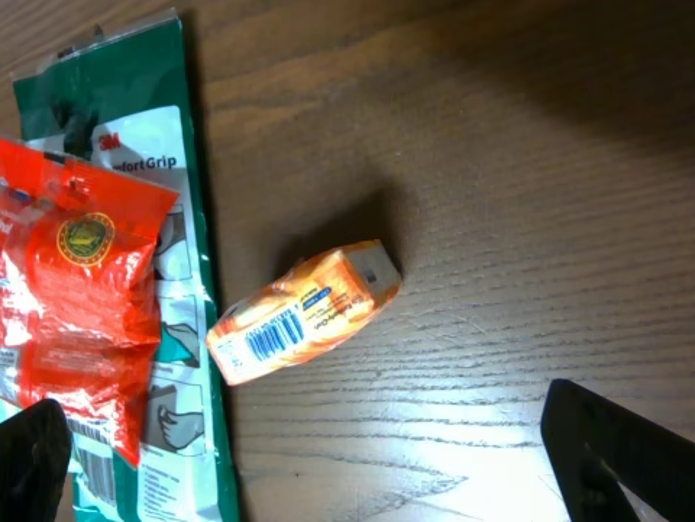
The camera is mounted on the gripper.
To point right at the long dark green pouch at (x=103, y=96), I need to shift 10cm left and 5cm up.
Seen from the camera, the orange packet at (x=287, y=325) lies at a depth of 18cm.
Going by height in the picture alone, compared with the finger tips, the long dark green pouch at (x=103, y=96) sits higher.
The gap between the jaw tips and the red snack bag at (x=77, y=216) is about 17cm.
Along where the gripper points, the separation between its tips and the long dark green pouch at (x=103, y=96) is 19cm.
